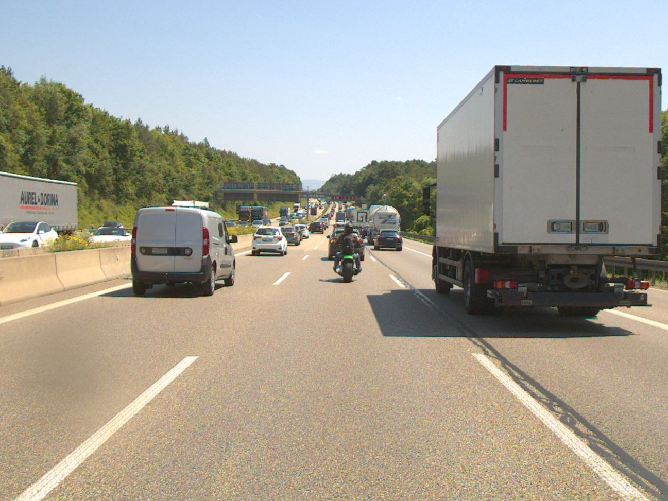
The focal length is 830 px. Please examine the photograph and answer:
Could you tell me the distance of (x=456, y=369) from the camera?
919cm

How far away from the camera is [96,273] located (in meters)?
21.6

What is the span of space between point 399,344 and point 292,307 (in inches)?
205

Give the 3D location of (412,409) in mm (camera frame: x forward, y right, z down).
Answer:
(7193, 679, 1302)

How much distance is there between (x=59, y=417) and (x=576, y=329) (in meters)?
8.79

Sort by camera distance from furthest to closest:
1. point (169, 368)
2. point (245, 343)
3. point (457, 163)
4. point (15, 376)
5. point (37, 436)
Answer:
point (457, 163), point (245, 343), point (169, 368), point (15, 376), point (37, 436)

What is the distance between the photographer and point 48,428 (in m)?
6.47

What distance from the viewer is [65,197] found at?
174ft

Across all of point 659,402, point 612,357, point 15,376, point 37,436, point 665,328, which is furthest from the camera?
point 665,328

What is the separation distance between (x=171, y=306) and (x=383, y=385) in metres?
8.58

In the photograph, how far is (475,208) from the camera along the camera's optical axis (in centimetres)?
1472

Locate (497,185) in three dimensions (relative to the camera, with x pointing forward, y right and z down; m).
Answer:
(12.45, 2.47, -0.94)

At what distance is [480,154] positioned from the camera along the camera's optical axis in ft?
45.9

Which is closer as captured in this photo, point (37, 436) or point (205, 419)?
point (37, 436)

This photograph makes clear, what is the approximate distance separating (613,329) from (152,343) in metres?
7.03

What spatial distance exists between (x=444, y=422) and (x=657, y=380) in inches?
120

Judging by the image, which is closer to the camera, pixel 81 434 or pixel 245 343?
pixel 81 434

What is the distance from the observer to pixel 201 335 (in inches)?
466

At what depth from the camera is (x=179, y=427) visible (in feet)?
21.5

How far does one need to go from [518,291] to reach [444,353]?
3044mm

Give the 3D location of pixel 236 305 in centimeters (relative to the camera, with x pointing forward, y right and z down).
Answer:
(1644, -191, 103)

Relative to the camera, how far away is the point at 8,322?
1334cm

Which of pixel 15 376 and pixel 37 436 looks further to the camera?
pixel 15 376
